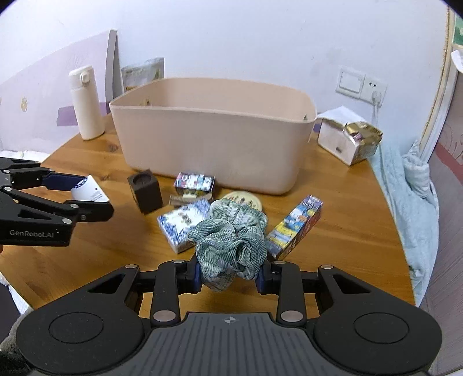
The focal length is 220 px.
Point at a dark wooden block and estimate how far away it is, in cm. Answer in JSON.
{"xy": [144, 188], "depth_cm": 24.3}
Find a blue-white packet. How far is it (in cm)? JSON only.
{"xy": [183, 221], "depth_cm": 23.4}
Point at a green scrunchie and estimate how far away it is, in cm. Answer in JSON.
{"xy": [229, 234], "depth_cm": 12.3}
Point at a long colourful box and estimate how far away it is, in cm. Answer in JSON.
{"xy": [295, 227], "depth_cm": 23.3}
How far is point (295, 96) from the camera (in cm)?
35.2
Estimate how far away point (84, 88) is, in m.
0.341
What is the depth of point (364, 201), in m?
0.309
